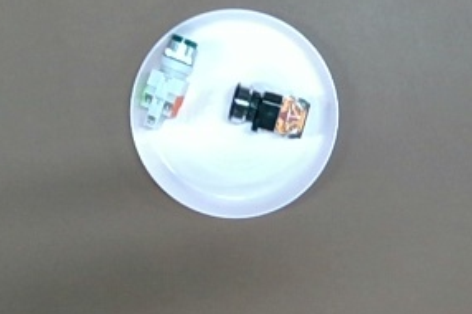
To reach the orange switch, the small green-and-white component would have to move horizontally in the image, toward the right.
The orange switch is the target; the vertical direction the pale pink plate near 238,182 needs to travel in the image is up.
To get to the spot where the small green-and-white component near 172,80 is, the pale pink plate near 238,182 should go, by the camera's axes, 0.053 m to the left, 0.088 m up and 0.046 m back.
